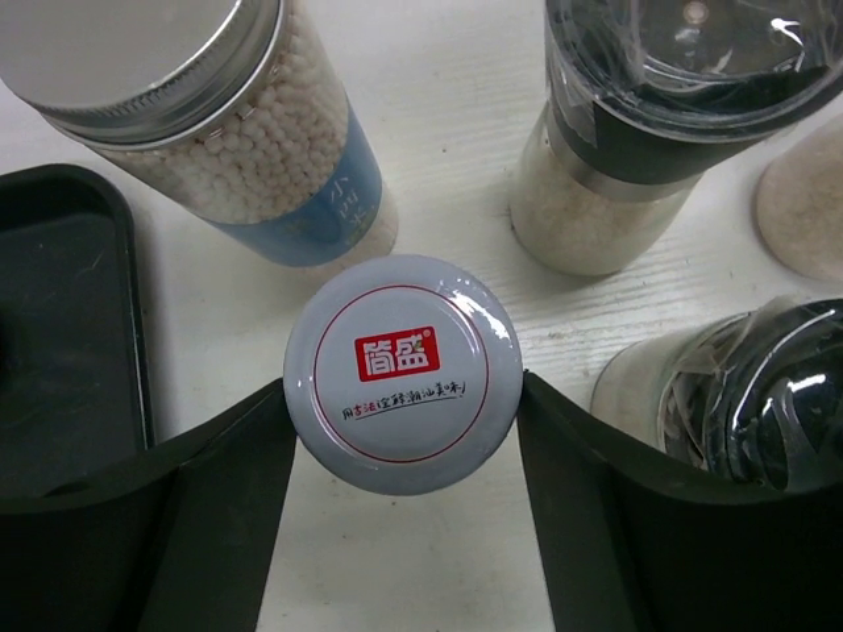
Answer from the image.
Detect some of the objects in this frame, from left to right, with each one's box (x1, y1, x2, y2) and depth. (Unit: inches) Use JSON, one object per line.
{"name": "jar of white pellets", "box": [0, 0, 398, 276], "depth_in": 4.0}
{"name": "black plastic tray", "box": [0, 165, 154, 498], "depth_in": 9.4}
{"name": "glass grinder bottle", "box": [510, 0, 843, 275], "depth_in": 3.9}

